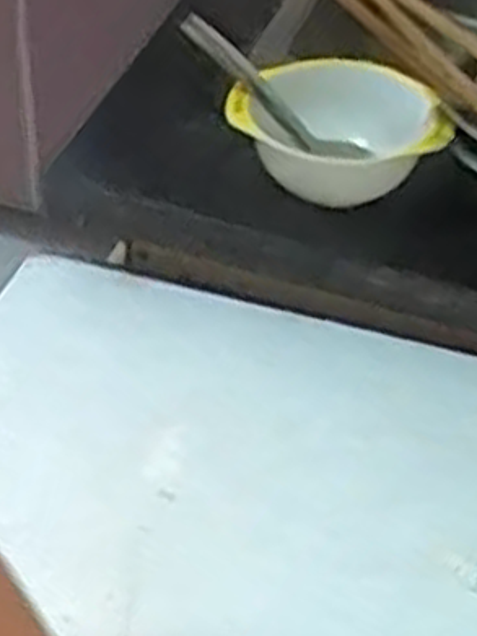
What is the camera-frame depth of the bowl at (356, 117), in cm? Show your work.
Edges: (227, 124), (453, 125)
True size parallel to the image plane ≈ 14.2 cm
Size in the image = √((453 - 227)² + (125 - 124)²) = 226 px
Focal length ≈ 1100 px
Depth = focal length · true size / size in the image = 1100 · 14.2 / 226 = 69.1 cm
